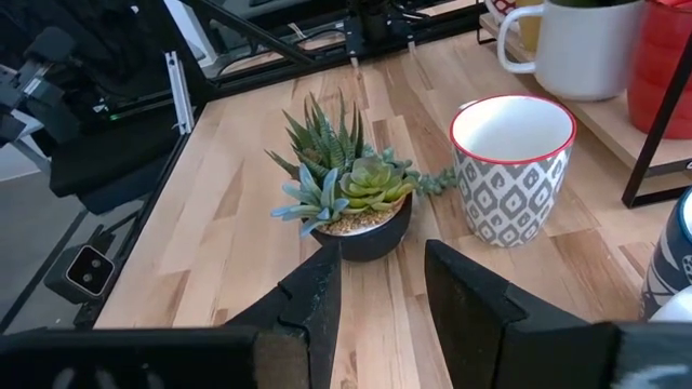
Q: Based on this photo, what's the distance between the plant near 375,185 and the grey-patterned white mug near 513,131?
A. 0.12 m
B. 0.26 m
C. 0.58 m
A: A. 0.12 m
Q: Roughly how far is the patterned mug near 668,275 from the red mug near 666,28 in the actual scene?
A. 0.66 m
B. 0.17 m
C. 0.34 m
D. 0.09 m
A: B. 0.17 m
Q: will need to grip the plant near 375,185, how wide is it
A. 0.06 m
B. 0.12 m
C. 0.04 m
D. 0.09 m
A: A. 0.06 m
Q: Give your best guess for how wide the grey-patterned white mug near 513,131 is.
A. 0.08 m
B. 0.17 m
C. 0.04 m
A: A. 0.08 m
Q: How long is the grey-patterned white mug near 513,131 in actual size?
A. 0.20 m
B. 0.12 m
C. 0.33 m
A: B. 0.12 m
